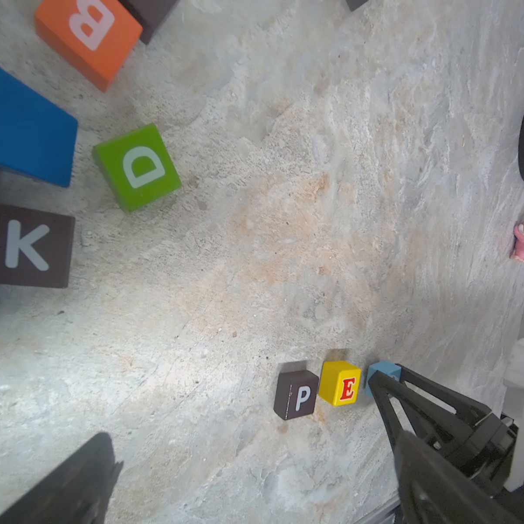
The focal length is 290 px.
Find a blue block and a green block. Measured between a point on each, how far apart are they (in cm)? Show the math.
Blue block: pixel (22, 139), depth ≈ 10.9 cm
Green block: pixel (133, 159), depth ≈ 13.2 cm
Offset in the image plane ≈ 3.2 cm
Depth offset = 13.2 - 10.9 = 2.3 cm
Total distance = √(offset in the image plane² + depth offset²) = √(3.2² + 2.3²) = 3.9 cm
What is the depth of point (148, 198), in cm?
13.9
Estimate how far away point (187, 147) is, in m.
0.159
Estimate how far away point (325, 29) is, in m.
0.197
